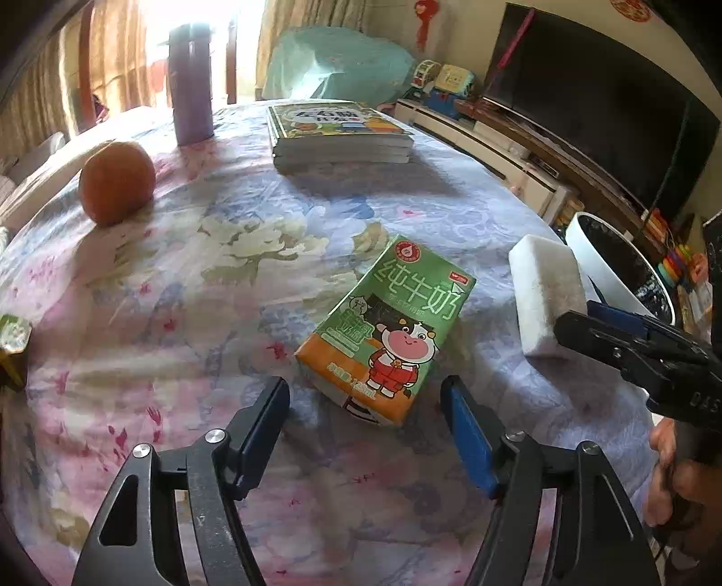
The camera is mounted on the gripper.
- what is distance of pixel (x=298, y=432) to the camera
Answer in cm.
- 11.8cm
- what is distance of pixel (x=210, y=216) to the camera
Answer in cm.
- 19.5cm
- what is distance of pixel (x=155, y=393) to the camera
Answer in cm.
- 11.4cm
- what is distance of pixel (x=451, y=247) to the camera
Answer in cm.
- 20.4cm
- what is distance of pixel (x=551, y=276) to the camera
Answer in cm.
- 15.6cm
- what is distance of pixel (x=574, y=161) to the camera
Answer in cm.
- 87.3cm
